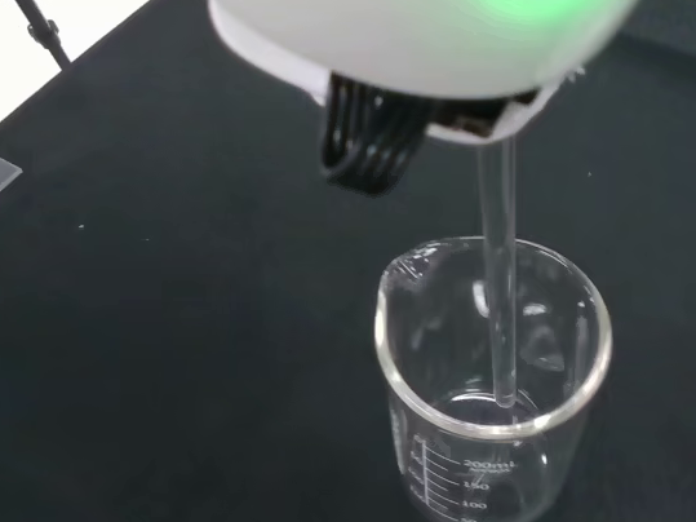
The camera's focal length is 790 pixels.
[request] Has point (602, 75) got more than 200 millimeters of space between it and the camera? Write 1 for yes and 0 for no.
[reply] 1
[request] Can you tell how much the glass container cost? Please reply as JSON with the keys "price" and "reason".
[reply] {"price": null, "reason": "A photo can't show what the container cost."}
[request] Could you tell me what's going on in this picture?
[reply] A clear rod reaches down from a white device with a green glow into a glass beaker on a dark surface.
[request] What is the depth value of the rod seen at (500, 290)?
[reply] Approximately 255 millimeters.
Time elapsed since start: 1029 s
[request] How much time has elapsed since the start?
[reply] 1029 seconds
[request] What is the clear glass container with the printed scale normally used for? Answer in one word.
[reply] Measuring
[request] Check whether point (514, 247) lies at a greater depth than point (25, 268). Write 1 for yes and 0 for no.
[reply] 0
